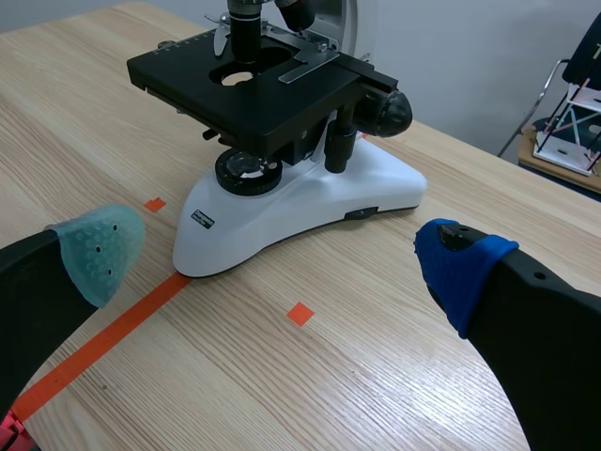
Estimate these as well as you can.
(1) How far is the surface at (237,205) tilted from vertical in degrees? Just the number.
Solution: 68
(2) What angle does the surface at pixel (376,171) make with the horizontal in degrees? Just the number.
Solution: 19
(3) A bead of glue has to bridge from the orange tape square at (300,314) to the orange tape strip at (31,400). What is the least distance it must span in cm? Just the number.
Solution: 10.4
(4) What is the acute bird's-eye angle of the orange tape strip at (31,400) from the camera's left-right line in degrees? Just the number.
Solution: 53
